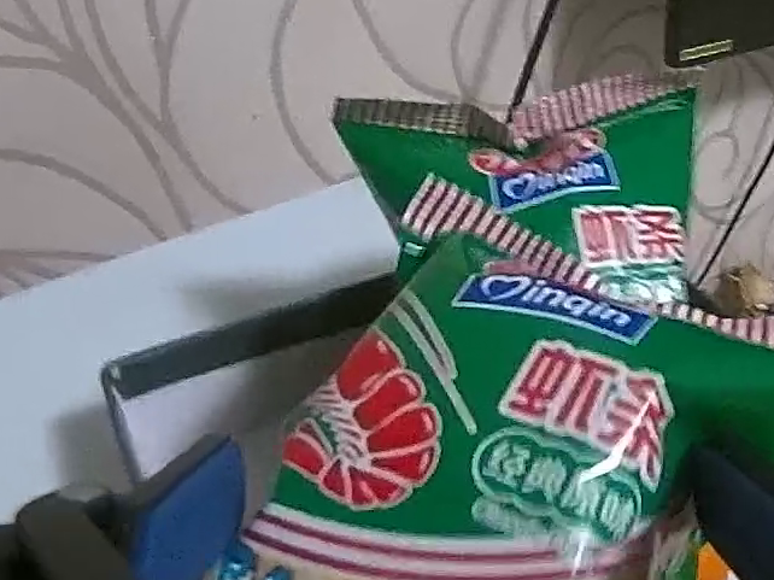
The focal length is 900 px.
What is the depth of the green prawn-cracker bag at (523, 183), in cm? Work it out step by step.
Real size ≈ 8.9 cm
Edge pixels: (363, 175), (689, 192)
Apparent size = sqrt((689 - 363)^2 + (192 - 175)^2) = 326 px
Depth = focal length * real size / apparent size = 900 * 8.9 / 326 = 24.6 cm
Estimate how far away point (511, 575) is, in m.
0.12
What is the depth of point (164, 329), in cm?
31.8
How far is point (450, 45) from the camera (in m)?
0.54
